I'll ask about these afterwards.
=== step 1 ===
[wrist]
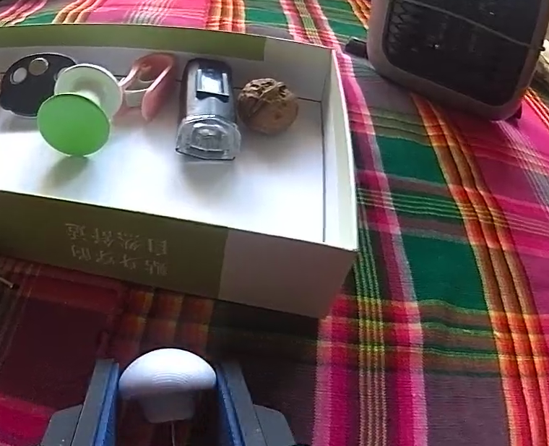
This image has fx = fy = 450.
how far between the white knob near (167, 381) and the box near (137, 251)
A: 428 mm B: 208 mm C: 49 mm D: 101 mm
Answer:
C
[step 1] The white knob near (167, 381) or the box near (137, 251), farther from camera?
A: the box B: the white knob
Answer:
A
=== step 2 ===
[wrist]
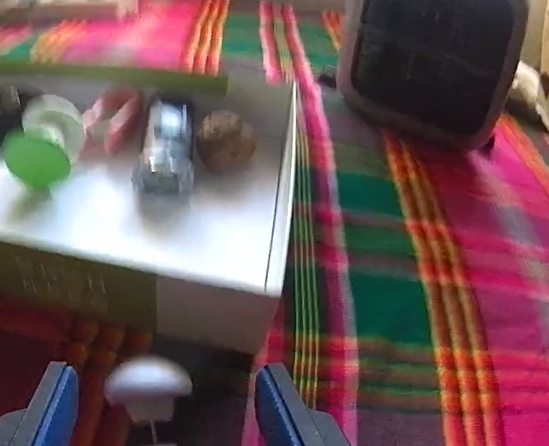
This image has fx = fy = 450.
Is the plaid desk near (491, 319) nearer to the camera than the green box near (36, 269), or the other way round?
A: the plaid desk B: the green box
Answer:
B
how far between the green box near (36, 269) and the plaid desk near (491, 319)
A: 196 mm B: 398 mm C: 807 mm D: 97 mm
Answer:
A
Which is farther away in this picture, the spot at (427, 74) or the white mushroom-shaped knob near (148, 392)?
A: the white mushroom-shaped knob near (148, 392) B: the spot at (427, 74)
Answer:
B
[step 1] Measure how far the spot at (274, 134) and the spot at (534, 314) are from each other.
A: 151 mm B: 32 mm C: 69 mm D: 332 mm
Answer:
A
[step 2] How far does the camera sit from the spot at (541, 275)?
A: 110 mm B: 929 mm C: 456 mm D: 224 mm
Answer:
D
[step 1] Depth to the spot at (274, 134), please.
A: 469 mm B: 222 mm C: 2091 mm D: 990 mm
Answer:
B
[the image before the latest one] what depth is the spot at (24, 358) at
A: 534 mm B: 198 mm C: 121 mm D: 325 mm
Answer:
C
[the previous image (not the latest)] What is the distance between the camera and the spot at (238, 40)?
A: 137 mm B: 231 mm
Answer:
B
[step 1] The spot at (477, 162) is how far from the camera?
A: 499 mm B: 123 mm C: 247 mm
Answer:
C
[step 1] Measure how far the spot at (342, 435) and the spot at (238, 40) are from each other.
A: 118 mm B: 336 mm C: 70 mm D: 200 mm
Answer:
D
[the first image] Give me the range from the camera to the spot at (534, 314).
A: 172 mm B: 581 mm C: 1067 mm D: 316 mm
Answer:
A
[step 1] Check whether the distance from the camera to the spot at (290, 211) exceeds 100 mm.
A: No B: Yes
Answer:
B
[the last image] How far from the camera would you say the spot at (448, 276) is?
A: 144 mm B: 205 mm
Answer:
B
